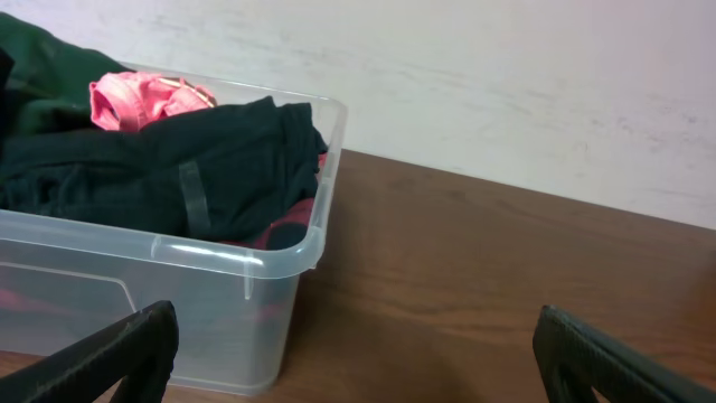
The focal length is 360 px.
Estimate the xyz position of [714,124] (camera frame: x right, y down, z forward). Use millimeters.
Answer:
(519, -108, 520)

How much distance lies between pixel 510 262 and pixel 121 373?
0.419 m

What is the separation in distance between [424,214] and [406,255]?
0.097m

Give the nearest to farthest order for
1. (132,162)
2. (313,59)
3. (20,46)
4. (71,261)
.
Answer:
(71,261) < (132,162) < (20,46) < (313,59)

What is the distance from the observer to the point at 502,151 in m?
0.586

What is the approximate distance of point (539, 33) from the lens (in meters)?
0.499

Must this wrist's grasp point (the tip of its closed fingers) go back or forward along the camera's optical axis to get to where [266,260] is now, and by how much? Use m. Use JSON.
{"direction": "forward", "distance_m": 0.070}

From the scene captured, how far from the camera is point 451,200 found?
20.88 inches

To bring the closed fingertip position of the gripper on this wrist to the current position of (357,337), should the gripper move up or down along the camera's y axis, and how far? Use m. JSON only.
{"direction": "down", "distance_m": 0.078}

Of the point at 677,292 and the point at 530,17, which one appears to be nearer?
the point at 677,292

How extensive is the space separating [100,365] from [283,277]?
0.099 metres

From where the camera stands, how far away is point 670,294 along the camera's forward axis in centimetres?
42.0

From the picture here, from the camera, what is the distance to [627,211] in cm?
60.0

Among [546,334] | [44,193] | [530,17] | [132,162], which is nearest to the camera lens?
[546,334]

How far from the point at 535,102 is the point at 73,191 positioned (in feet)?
1.860

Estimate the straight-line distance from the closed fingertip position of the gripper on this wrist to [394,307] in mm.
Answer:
250

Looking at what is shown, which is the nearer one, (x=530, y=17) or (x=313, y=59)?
(x=530, y=17)

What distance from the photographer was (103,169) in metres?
0.237

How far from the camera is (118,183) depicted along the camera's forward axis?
238 mm

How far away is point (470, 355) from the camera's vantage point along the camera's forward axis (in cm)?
30.1

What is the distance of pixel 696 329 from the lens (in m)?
0.375

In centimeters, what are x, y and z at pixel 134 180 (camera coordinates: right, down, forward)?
(-14.8, -1.3, 24.3)

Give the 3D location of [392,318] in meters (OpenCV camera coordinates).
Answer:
(0.033, 0.105, 0.321)

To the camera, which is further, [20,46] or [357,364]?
[20,46]

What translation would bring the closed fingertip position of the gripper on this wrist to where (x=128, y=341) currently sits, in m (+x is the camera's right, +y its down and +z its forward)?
(-0.047, -0.005, -0.020)

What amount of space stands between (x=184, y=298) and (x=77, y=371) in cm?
13.1

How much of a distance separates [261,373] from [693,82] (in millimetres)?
654
